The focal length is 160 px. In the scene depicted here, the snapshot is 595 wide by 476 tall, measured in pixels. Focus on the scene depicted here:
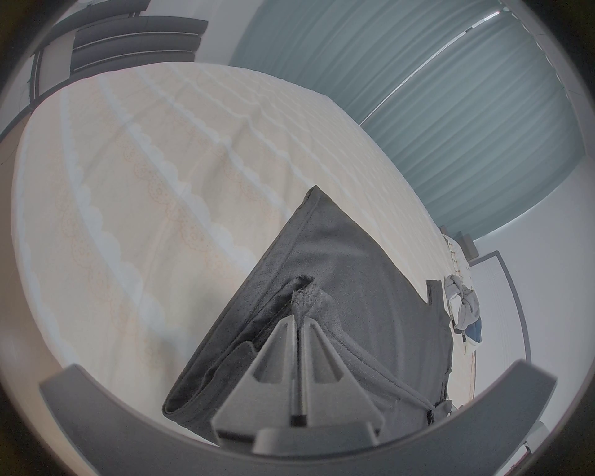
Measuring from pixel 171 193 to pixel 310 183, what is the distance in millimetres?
179

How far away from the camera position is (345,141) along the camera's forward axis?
47.3cm

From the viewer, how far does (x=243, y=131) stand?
200 mm

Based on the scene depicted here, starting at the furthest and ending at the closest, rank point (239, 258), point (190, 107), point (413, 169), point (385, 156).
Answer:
point (413, 169), point (385, 156), point (190, 107), point (239, 258)

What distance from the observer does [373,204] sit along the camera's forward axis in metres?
0.341

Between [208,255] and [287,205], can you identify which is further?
[287,205]

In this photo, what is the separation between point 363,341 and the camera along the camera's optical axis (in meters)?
0.147

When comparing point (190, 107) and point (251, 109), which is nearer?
point (190, 107)

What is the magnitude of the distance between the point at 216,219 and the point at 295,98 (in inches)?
22.49

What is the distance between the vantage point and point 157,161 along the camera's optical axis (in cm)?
11.4

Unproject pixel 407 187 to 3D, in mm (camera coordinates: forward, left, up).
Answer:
(856, -685, 317)

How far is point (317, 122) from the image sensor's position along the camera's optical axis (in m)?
0.414

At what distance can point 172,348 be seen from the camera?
7.3cm

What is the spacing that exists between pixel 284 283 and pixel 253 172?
0.427ft

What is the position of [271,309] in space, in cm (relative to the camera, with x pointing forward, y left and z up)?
(11.5, 1.9, -5.3)

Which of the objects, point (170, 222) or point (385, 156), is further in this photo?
point (385, 156)

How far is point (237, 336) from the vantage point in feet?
0.313

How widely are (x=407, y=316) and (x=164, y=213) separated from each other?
0.346 metres

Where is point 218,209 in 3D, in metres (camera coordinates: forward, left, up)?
(0.134, 0.070, 0.025)

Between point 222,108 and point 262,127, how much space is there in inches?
2.92

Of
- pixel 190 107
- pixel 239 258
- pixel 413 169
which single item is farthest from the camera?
pixel 413 169

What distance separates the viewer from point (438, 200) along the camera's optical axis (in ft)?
4.085

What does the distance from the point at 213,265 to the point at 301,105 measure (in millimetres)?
553
